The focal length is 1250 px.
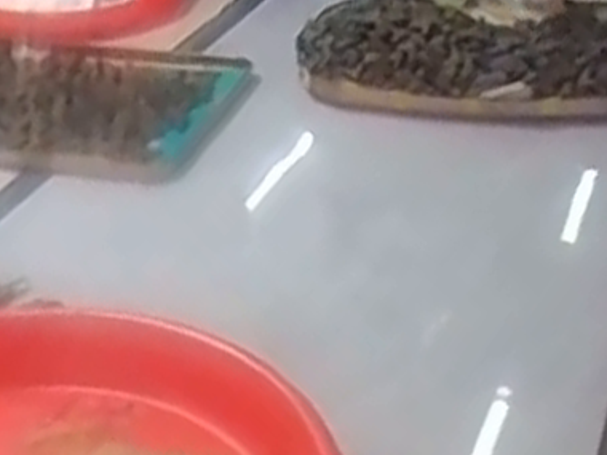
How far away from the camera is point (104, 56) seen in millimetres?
1074

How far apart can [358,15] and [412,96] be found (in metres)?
0.13

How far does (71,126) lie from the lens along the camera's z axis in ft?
3.14

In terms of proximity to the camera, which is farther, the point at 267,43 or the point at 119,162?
the point at 267,43

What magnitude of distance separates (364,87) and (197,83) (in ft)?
0.46

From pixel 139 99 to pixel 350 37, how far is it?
180 millimetres

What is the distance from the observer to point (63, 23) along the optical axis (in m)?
1.14

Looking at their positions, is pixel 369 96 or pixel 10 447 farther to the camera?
pixel 369 96

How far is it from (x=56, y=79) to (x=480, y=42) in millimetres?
347

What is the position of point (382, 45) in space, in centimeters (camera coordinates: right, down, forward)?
(6.3, -14.6, 100.3)

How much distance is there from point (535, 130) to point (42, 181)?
0.37 metres

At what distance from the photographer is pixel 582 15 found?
114.7 cm

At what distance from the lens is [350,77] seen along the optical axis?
98.4 centimetres

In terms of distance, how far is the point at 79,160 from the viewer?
91.0 centimetres

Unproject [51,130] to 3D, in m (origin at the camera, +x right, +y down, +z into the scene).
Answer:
(-0.192, -0.074, 0.951)

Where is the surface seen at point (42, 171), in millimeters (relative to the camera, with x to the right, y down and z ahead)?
(-187, -40, 893)

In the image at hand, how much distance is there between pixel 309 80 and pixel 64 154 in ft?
0.67

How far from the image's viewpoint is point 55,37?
44.39 inches

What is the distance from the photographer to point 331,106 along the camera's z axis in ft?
3.17

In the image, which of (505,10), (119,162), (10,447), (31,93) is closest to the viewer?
(10,447)

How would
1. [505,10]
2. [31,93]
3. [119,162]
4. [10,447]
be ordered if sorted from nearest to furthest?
[10,447]
[119,162]
[31,93]
[505,10]

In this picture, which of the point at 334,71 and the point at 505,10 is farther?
the point at 505,10

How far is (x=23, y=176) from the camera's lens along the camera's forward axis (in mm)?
882
